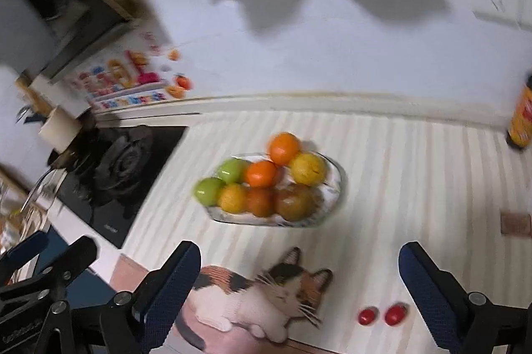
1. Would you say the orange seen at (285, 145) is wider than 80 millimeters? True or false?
false
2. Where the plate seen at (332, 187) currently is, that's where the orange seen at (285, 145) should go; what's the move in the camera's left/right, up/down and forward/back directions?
right by 83 millimeters, down by 74 millimeters, back by 12 millimeters
